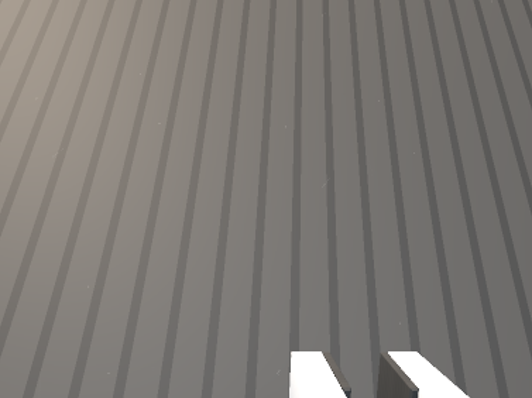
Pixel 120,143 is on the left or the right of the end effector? left
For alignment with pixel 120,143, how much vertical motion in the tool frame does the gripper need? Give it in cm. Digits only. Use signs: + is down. -6.1
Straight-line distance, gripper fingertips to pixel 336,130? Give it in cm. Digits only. 24.0
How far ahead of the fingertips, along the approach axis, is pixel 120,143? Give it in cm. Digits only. 20.8
